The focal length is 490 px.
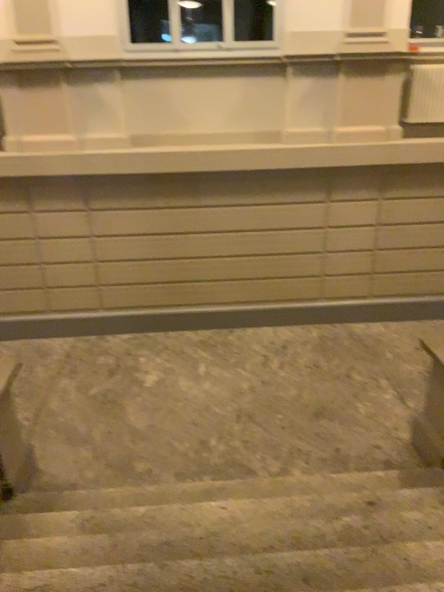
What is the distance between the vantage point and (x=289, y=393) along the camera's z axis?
4918mm

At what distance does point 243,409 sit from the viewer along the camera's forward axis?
4.70m

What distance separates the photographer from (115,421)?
456 cm

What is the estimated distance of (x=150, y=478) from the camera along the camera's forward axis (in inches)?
148

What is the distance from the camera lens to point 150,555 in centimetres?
270

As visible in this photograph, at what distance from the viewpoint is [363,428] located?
172 inches

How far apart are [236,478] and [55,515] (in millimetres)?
1298

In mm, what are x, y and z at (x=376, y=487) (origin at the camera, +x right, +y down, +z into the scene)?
(1109, 1411, 3484)

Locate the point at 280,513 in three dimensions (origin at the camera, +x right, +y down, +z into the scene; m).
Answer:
(0.37, 1.41, 3.08)

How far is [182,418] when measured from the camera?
4.57 m

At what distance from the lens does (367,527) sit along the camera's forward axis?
2.86 meters

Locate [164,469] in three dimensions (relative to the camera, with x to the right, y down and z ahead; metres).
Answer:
(-0.45, 1.43, 3.89)

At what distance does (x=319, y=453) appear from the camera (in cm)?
405

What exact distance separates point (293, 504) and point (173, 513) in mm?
792
